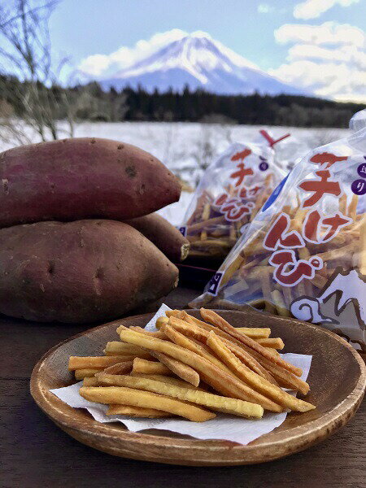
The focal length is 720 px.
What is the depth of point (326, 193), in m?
0.498
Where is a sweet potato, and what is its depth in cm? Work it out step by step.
Location: (162, 236)
Endpoints: (137, 217), (187, 254)
Size in the image = √((187 - 137)² + (254 - 217)²) = 62 px
Real size ≈ 5.2 cm
Distance from the camera = focal length × real size / size in the image = 720 × 5.2 / 62 = 60.4 cm
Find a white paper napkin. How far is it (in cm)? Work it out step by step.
Location: (187, 426)
Endpoints: (50, 389), (285, 414)
Size in the image = √((285 - 50)² + (414 - 389)²) = 236 px
Real size ≈ 11.6 cm
Distance from the camera = focal length × real size / size in the image = 720 × 11.6 / 236 = 35.4 cm
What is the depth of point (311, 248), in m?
0.485
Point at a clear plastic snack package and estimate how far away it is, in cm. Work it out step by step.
Location: (230, 196)
Endpoints: (189, 256), (287, 134)
Size in the image = √((287 - 189)² + (256 - 134)²) = 156 px
Real size ≈ 14.9 cm
Distance from the camera = focal length × real size / size in the image = 720 × 14.9 / 156 = 68.8 cm
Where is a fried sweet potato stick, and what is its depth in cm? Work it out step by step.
Location: (190, 395)
Endpoints: (101, 374), (262, 413)
Size in the image = √((262 - 101)² + (413 - 374)²) = 166 px
Real size ≈ 8.2 cm
Distance from the camera = focal length × real size / size in the image = 720 × 8.2 / 166 = 35.6 cm
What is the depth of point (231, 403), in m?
0.354
